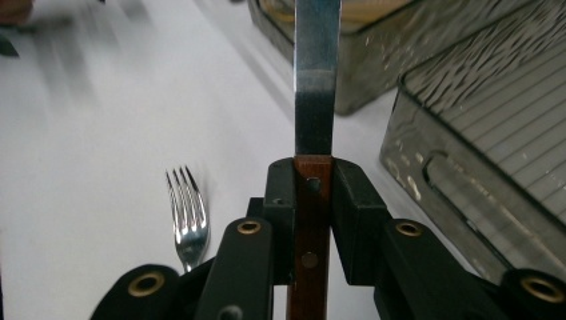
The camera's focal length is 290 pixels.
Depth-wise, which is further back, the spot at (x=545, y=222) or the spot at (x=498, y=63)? the spot at (x=498, y=63)
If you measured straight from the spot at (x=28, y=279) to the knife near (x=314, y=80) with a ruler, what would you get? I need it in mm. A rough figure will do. 240 mm
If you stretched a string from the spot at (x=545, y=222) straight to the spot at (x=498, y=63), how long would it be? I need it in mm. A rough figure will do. 136 mm
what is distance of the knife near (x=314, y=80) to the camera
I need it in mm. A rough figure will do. 81 mm
